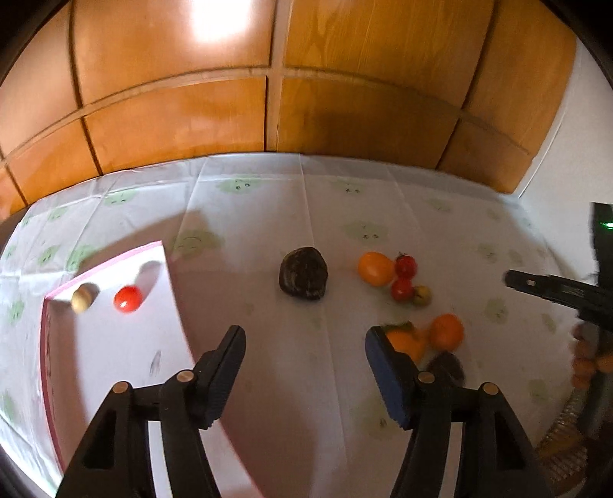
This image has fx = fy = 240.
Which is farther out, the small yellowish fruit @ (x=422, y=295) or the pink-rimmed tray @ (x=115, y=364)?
the small yellowish fruit
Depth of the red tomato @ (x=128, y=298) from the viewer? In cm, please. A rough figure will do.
18cm
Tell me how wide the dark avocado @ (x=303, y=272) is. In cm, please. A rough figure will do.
5cm
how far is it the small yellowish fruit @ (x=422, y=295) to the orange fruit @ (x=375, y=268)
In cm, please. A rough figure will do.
6cm
